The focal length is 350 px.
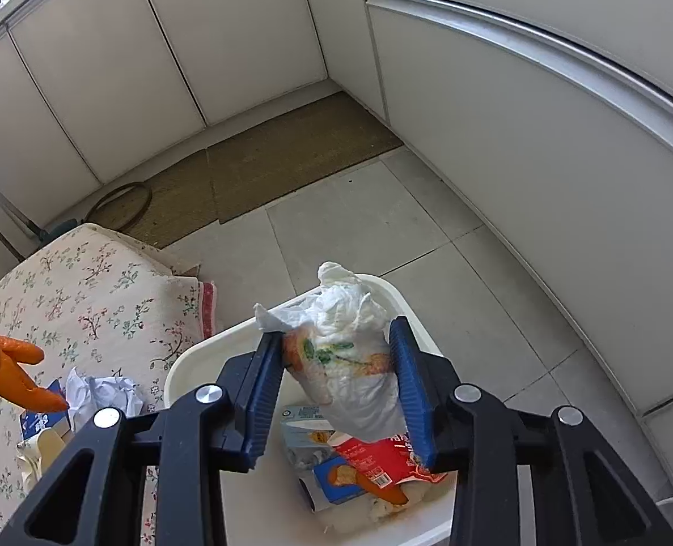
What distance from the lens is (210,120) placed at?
36.55 inches

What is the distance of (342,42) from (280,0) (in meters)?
0.249

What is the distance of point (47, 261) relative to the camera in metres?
0.432

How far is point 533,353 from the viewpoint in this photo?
467 millimetres

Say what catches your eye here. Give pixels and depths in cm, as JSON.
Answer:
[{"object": "red wrapper", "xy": [384, 463], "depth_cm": 34.5}, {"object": "white bin", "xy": [208, 350], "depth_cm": 29.3}, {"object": "brown mat", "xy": [287, 163], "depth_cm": 86.8}, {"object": "crumpled white printed wrapper", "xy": [350, 367], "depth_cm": 10.1}]

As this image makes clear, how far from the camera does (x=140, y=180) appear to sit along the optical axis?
996 mm

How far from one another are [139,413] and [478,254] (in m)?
0.566

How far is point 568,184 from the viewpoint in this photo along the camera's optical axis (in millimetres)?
302

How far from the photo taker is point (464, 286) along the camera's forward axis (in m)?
0.565

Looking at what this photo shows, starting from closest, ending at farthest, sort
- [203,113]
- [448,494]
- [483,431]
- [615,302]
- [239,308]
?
[483,431] → [615,302] → [448,494] → [239,308] → [203,113]

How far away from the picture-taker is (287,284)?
2.135ft

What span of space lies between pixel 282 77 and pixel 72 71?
632mm

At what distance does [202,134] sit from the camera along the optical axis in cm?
96.9

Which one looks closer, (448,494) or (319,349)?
(319,349)

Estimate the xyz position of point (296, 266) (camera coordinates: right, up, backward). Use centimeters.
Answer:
(-7.7, 1.2, -67.0)

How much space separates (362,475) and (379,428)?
1.021 feet

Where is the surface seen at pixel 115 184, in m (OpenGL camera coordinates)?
(-0.729, 0.276, -0.955)

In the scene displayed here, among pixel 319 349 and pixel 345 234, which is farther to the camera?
pixel 345 234
